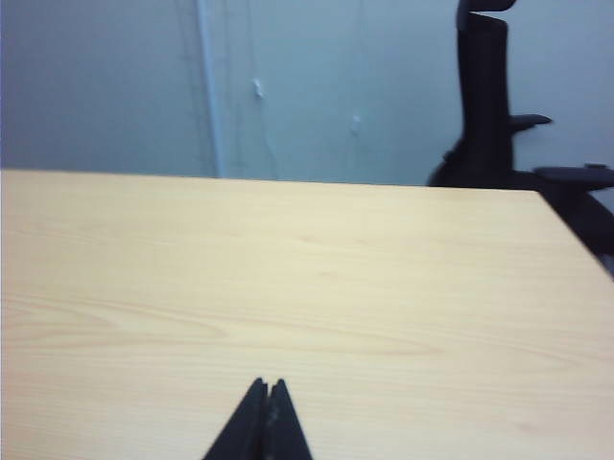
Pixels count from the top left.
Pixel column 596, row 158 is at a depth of 173.7 cm.
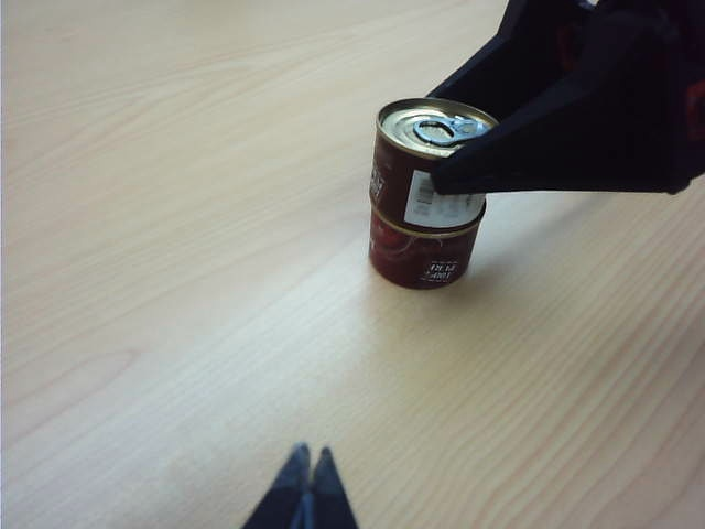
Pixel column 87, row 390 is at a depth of 20.5 cm.
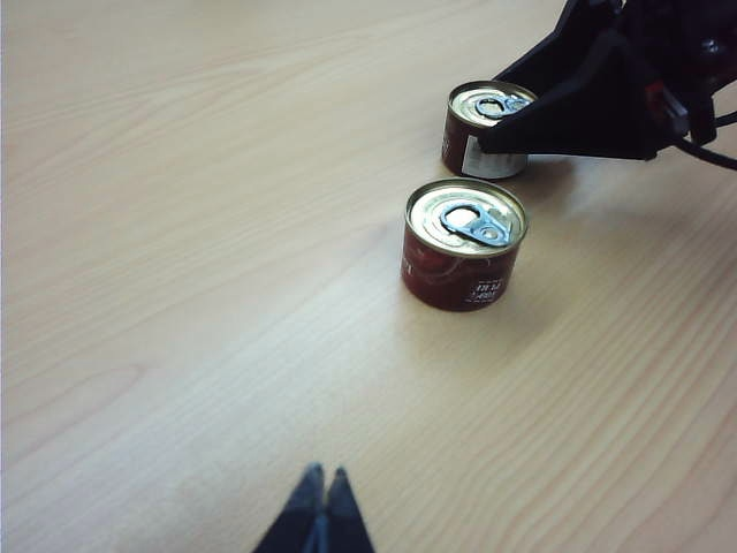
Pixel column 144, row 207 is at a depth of 29.3 cm.
